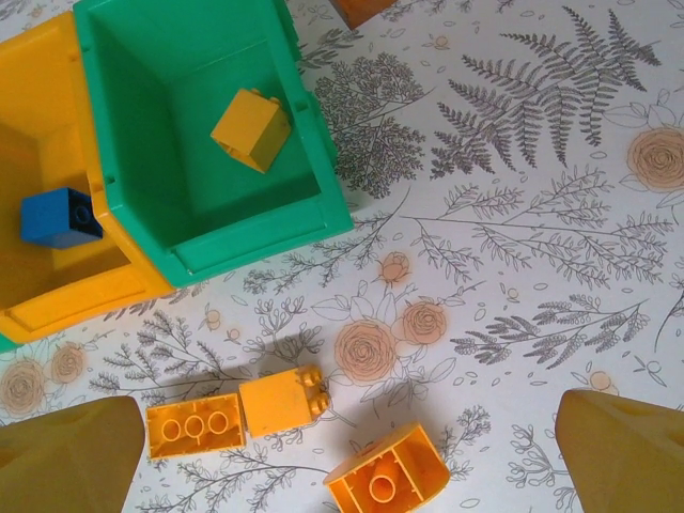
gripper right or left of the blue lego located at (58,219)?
right
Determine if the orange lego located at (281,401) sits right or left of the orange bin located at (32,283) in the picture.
right
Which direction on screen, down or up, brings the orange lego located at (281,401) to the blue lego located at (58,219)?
up
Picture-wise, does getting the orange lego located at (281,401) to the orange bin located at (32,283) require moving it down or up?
up
